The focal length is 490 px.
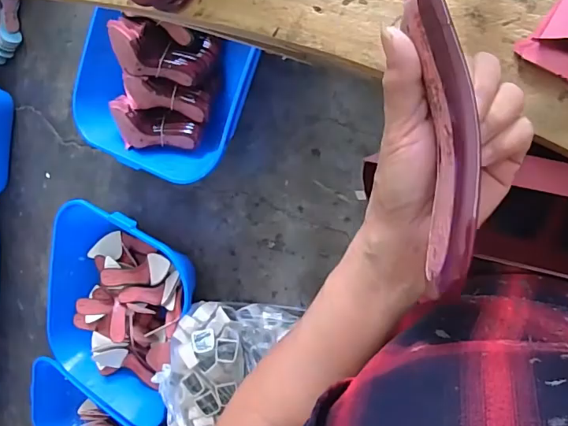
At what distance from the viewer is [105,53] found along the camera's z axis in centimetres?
111.7

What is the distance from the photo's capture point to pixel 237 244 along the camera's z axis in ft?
4.024

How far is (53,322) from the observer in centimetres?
139.7

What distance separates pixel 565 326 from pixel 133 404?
1.339m

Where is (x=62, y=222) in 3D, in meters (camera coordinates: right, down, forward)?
(-0.638, 0.008, 1.290)

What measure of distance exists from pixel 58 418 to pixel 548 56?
190.5 centimetres

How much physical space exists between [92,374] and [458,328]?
1416mm

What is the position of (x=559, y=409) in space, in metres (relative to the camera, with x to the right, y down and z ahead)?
(0.110, 0.076, 0.160)

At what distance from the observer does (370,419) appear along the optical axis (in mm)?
194

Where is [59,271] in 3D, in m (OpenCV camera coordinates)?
(-0.679, 0.153, 1.344)

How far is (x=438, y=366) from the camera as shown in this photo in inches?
7.99

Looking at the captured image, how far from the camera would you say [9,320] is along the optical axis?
175.0 cm

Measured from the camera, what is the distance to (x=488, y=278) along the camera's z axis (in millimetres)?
374

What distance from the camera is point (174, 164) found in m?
1.090

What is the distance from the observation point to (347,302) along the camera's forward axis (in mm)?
293
